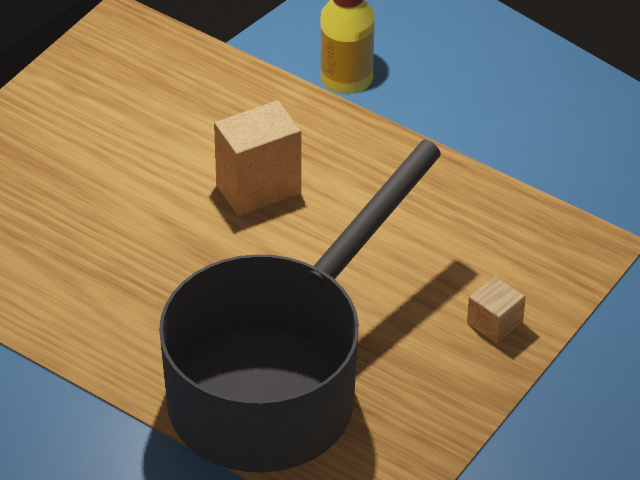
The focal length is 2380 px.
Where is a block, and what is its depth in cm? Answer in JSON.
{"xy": [496, 309], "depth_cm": 211.9}
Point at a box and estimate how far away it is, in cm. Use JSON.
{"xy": [258, 157], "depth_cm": 220.6}
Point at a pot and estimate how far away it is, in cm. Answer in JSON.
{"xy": [272, 346], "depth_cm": 213.0}
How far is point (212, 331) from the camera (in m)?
2.129
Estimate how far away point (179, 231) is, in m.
2.234
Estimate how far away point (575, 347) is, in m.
2.139
